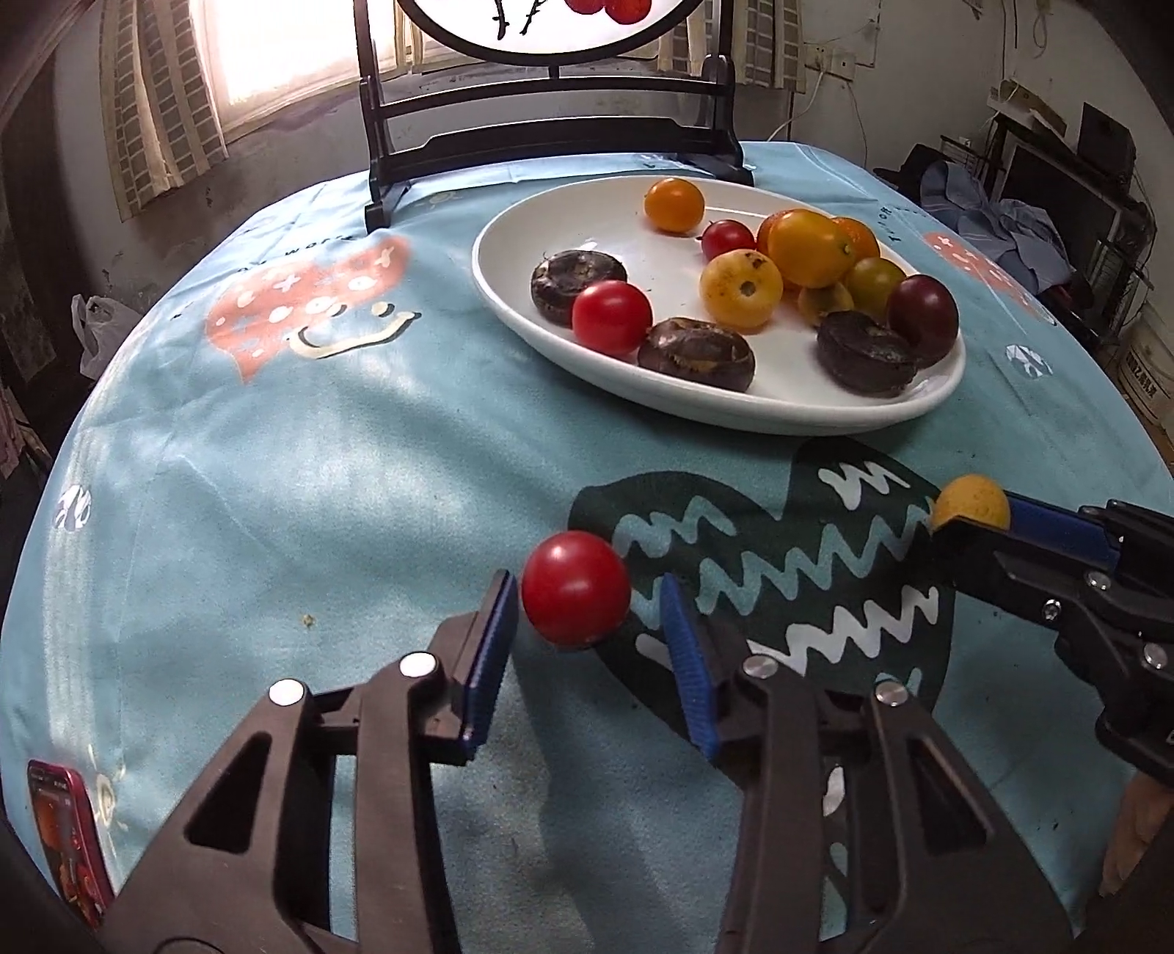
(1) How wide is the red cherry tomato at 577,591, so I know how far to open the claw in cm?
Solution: My estimate is 2.9 centimeters.
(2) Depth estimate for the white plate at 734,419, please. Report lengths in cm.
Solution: Roughly 13.3 centimeters from the viewpoint.
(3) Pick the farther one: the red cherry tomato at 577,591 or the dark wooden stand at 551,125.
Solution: The farther one is the dark wooden stand.
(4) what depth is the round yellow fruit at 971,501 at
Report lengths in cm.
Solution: Depth: 8.7 centimeters.
